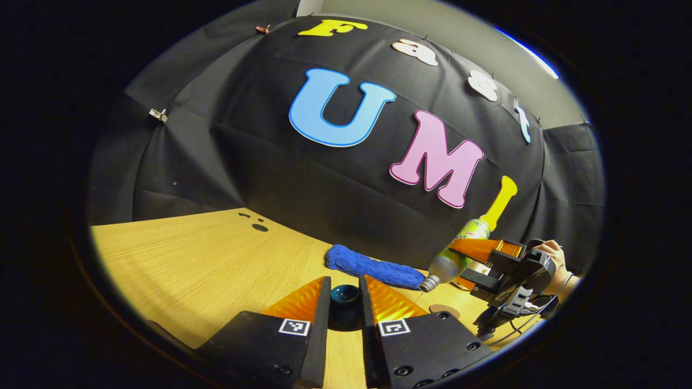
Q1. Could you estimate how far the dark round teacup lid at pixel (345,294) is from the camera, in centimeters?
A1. 11.1 centimeters.

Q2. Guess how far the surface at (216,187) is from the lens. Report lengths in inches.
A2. 21.7 inches.

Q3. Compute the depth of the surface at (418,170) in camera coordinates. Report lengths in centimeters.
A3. 60.6 centimeters.

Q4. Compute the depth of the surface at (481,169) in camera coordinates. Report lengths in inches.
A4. 24.4 inches.

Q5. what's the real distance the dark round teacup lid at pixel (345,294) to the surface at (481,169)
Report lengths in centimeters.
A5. 82.7 centimeters.

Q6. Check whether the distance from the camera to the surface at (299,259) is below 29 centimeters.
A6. Nope.

